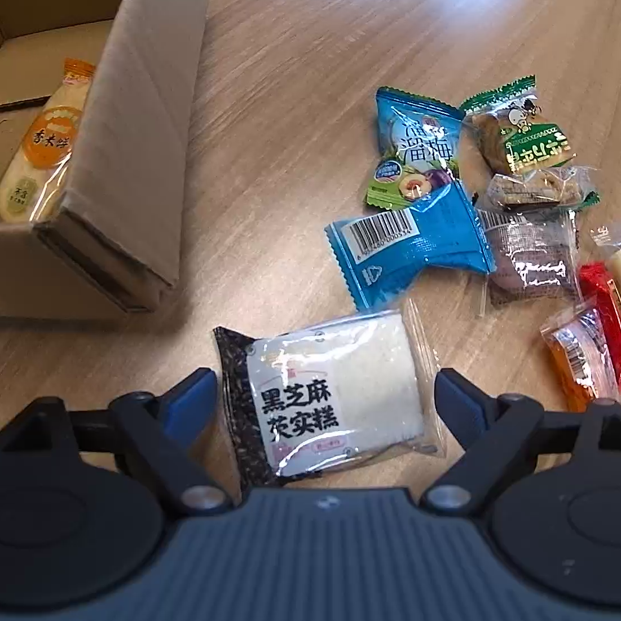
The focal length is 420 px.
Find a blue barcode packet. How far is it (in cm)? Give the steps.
Pixel: (382, 250)
Edges: (341, 271), (480, 224)
Span in the image = sqrt((480 - 341)^2 + (271 - 224)^2) = 147 px
Physical span ≈ 6.6 cm
Distance from the camera = focal length * physical span / span in the image = 420 * 6.6 / 147 = 18.9 cm
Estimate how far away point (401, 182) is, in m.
0.186
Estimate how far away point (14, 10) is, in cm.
17.3
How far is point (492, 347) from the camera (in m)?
0.182
